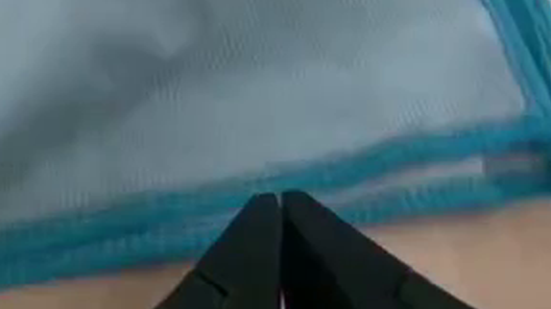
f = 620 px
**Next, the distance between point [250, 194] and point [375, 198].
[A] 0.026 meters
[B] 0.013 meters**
A

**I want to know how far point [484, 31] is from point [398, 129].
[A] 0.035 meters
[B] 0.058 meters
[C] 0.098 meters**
A

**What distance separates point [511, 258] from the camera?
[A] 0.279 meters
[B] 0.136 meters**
B

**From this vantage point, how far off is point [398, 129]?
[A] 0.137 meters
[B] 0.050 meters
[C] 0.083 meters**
A

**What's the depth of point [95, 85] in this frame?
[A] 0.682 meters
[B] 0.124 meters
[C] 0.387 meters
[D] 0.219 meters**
B

